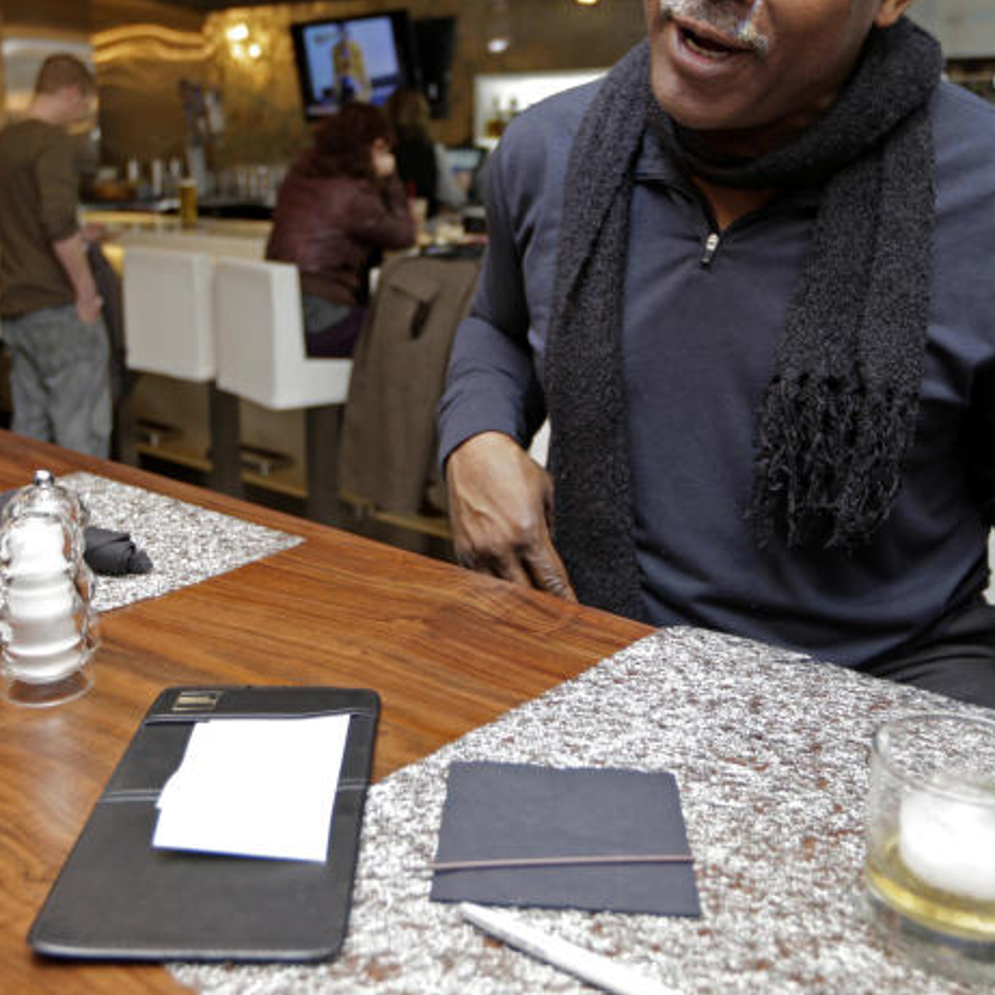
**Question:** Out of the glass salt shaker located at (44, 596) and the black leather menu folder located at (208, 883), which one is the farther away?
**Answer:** The more distant is the glass salt shaker.

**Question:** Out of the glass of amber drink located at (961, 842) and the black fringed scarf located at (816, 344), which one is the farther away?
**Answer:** The more distant is the black fringed scarf.

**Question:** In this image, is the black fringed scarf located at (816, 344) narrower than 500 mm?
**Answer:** yes

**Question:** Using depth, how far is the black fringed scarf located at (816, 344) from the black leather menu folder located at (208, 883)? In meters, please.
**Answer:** Roughly 0.459 m in a straight line.

